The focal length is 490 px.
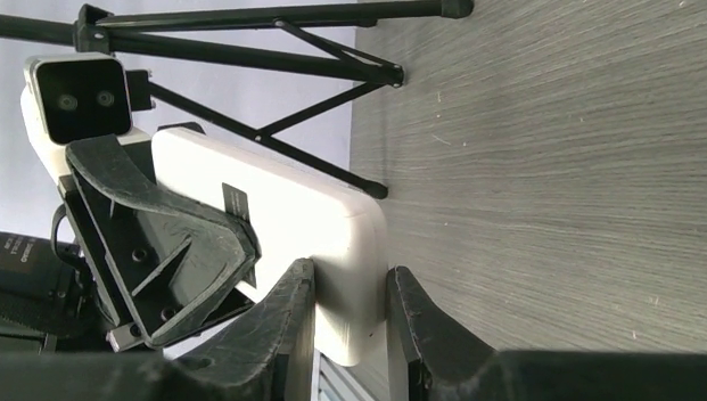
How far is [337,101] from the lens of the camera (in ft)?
1.73

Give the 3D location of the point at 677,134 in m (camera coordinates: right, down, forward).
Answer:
(0.160, -0.032, 0.239)

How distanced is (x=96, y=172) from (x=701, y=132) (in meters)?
0.28

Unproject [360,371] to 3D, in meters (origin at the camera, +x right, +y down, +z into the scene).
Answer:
(0.009, 0.220, 0.622)

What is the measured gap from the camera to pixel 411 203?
1.677 ft

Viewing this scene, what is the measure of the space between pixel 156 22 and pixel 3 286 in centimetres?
24.5

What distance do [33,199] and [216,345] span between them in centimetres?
67.3

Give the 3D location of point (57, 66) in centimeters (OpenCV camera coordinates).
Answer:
(-14.9, -6.7, 25.3)

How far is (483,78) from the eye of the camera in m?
0.40

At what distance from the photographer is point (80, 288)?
0.28 m

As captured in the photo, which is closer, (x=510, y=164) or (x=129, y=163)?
(x=129, y=163)

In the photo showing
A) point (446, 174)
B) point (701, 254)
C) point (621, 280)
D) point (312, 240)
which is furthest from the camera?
point (446, 174)

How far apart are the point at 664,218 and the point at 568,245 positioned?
0.218 feet

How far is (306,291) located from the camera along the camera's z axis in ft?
0.39

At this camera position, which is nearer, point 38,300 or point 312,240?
point 312,240

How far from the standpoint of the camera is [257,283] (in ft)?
0.57

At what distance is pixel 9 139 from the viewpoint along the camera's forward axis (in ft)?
2.05

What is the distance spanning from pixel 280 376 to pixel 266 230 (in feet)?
0.29

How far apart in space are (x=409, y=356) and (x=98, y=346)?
0.898 feet

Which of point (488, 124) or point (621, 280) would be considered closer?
point (621, 280)

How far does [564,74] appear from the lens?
31.4 centimetres

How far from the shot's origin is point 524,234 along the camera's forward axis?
1.125ft

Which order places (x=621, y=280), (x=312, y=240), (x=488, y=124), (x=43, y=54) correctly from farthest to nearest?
(x=43, y=54) > (x=488, y=124) > (x=621, y=280) > (x=312, y=240)
